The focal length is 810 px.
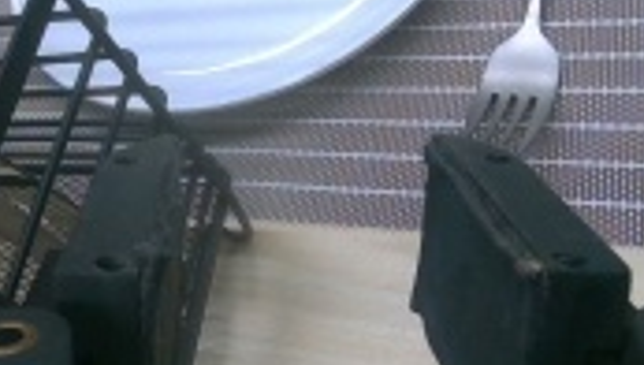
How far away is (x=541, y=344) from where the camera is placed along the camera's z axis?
77 mm

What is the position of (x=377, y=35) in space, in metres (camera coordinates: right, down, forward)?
(0.018, -0.049, 0.268)

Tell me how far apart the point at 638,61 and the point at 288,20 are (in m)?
0.118

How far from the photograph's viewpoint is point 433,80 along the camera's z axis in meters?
0.275

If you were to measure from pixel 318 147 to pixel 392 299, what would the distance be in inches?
2.36

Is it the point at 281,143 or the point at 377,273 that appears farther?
the point at 281,143

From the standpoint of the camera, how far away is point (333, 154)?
0.894ft

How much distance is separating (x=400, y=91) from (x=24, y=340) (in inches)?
8.53

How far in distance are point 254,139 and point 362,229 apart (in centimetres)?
5.4

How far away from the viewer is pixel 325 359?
0.243 meters

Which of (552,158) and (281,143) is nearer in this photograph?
(552,158)

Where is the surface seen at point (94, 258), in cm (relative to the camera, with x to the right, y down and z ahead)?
(-2.2, 0.7, 7.8)

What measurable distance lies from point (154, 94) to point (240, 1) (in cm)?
12.4

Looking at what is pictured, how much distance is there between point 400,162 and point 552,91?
51 millimetres

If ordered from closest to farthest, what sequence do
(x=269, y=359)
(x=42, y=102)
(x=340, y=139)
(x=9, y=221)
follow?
(x=9, y=221) → (x=269, y=359) → (x=340, y=139) → (x=42, y=102)

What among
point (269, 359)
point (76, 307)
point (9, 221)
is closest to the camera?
point (76, 307)

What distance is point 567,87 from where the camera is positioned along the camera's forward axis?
261 millimetres

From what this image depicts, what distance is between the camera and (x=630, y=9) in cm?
26.8

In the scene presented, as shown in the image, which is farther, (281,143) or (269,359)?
(281,143)

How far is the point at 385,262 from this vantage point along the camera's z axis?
251mm

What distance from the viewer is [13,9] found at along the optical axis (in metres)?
0.348

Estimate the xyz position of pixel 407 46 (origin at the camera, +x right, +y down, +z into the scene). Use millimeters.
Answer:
(29, -47, 284)

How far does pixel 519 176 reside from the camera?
93mm
